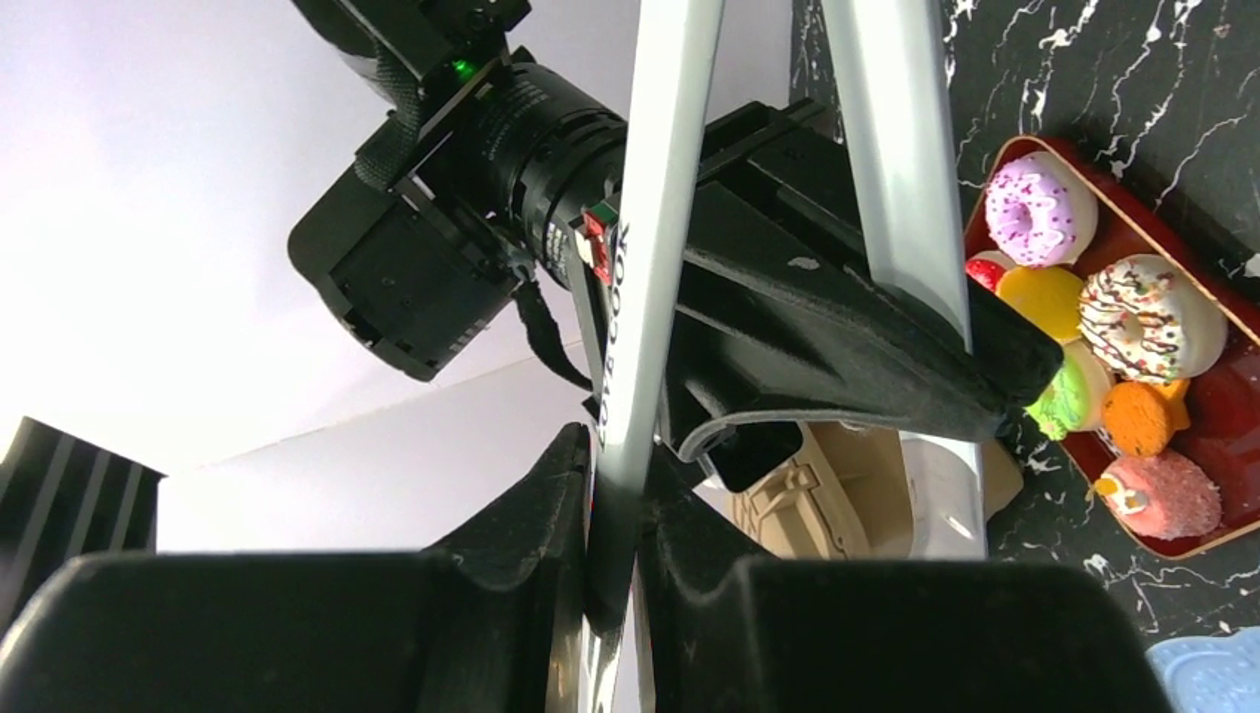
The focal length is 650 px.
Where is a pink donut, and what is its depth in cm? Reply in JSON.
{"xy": [1039, 201], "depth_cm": 36.6}
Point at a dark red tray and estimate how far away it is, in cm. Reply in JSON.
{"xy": [1219, 444], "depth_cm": 34.1}
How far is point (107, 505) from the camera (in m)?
2.191
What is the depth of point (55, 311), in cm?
69.8
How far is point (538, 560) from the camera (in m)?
0.074
